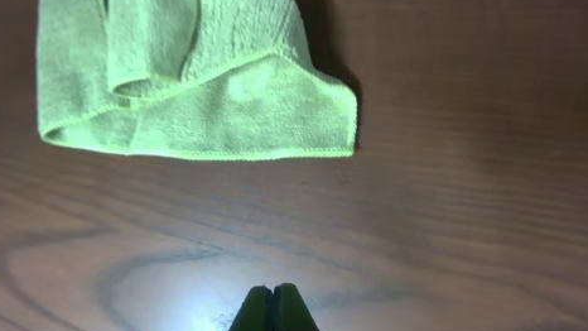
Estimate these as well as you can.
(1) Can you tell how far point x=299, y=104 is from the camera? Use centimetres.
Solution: Estimated at 24.8 cm.
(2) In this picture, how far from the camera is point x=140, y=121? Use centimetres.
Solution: Somewhere near 26.6 cm.
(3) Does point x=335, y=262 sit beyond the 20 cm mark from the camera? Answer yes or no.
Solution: Yes.
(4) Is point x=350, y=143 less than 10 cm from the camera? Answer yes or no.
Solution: No.
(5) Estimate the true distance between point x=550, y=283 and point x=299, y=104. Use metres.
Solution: Around 0.163 m.
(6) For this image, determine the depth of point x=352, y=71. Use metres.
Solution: 0.247 m.
